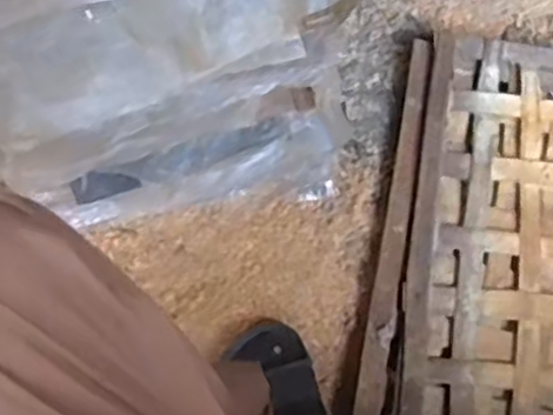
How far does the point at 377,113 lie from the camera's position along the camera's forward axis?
0.926 m

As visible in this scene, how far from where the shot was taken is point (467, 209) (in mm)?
849

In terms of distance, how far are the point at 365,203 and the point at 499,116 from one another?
19.8 cm

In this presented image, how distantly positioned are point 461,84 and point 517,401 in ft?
1.242

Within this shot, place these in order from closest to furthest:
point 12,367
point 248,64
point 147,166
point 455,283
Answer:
1. point 12,367
2. point 248,64
3. point 147,166
4. point 455,283

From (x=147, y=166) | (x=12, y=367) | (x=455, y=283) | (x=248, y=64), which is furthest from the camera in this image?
(x=455, y=283)

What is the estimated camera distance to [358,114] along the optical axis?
3.036 feet

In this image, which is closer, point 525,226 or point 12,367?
point 12,367

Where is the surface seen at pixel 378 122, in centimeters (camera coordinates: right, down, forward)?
(12.6, -10.5, 92.0)

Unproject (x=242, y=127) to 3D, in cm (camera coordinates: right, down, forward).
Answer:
(-3.2, -7.7, 71.8)

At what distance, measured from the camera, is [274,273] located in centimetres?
84.4

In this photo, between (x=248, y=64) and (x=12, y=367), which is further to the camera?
(x=248, y=64)

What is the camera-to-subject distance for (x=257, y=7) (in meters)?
0.582

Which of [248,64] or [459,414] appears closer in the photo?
[248,64]

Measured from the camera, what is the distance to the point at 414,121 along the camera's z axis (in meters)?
0.896

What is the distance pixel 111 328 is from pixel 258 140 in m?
0.371

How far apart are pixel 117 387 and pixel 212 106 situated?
0.936 feet

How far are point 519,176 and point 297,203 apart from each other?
26.0 cm

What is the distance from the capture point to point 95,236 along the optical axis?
0.836 metres

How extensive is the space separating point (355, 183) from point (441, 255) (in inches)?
5.25

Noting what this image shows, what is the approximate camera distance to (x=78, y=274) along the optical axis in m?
0.391

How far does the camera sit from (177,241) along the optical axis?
2.784 ft

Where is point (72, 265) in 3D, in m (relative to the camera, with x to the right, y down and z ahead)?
(-0.105, 0.030, 0.390)
